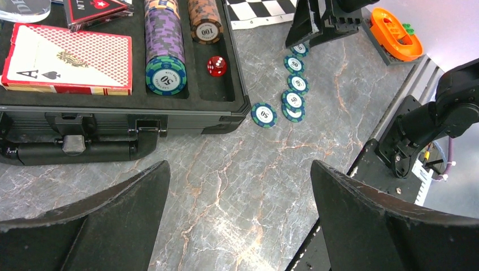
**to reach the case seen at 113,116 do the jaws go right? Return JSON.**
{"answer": false}

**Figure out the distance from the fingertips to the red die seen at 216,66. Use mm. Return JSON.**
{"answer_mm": 172}

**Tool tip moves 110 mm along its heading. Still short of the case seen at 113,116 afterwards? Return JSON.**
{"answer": false}

